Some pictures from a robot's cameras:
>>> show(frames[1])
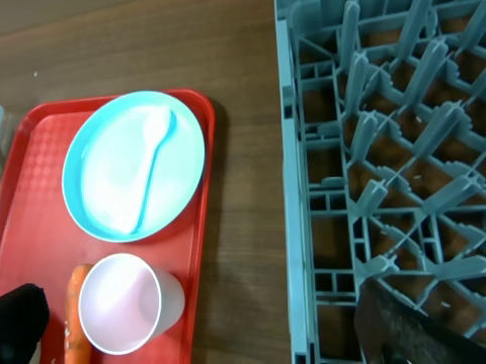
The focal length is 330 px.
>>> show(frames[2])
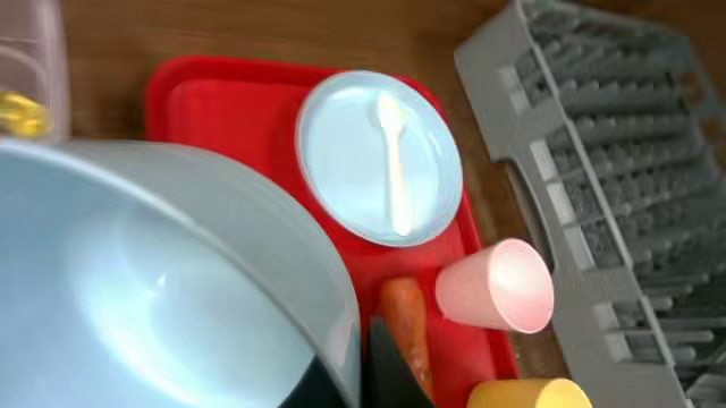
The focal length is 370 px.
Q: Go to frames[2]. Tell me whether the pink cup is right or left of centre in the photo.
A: right
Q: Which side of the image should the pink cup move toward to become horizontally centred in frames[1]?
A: right
